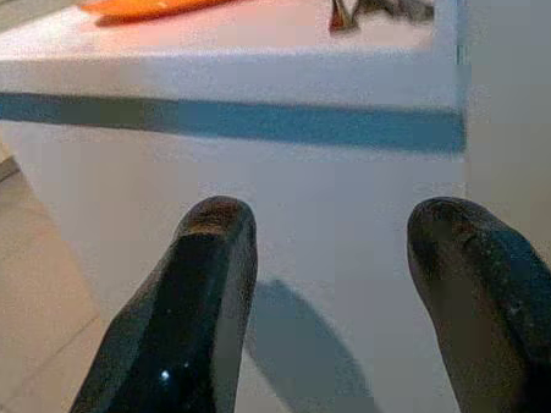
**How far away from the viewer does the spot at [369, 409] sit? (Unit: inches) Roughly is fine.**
That's 19in.

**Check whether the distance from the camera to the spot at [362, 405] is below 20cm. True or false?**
False

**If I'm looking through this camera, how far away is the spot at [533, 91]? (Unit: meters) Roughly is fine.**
Depth: 0.23m.

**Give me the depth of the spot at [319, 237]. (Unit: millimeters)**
It's about 387mm away.

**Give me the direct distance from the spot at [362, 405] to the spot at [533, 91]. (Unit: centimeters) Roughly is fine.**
About 37cm, straight-line.

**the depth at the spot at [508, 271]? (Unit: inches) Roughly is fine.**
Around 3in.

